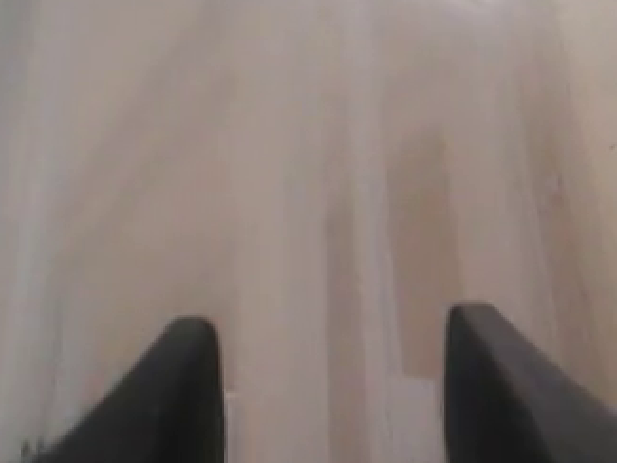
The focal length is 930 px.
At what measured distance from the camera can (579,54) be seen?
0.871 feet

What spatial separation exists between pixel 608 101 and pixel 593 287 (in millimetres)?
51

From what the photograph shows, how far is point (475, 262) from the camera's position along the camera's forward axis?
0.27 meters

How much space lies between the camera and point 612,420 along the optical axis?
89mm

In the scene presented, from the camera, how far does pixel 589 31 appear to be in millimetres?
265

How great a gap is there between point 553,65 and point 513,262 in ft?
0.20

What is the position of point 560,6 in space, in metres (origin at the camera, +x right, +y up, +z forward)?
(0.076, 0.067, 0.277)

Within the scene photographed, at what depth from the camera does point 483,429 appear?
0.333ft

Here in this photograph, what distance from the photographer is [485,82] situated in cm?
29.7

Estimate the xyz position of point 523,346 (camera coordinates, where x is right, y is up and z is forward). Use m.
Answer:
(0.024, -0.013, 0.105)

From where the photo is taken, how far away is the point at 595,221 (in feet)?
0.81

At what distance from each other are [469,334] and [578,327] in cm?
13.8

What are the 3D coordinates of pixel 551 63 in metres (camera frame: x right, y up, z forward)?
(0.072, 0.050, 0.274)

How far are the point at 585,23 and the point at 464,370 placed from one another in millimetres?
186

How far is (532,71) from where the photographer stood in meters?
0.28

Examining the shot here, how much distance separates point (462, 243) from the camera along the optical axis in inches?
10.84
